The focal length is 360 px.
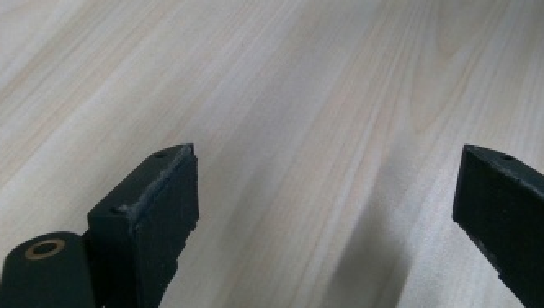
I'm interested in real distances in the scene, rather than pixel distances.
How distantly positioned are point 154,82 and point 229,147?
0.04 m

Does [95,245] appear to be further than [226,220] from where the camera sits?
No

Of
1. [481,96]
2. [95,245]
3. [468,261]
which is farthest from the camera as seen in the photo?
[481,96]

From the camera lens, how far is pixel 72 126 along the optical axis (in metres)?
0.14

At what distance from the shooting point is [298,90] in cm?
14.5

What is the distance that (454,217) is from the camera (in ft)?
0.31

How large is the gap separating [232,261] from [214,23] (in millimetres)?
103

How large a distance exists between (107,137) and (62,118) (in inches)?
0.78

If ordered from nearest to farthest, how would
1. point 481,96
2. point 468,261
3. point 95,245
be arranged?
point 95,245 → point 468,261 → point 481,96

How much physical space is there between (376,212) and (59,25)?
154mm

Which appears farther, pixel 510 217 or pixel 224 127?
pixel 224 127

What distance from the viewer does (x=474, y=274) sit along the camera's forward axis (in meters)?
0.12

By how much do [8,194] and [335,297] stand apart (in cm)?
11.6

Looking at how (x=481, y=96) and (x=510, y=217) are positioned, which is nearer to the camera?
(x=510, y=217)

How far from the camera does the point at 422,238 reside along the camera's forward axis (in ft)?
0.40

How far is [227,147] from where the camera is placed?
13.5cm

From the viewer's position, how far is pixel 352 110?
14.2 cm

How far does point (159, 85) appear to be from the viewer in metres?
0.15

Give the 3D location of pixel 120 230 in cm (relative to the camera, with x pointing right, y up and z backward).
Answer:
(-2.7, -1.4, -6.6)

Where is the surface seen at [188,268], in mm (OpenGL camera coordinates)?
(-27, -37, -118)

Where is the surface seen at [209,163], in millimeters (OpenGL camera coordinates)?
(-23, -4, -132)

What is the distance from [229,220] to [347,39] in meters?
0.09

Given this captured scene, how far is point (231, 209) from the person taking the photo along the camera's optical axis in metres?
0.13
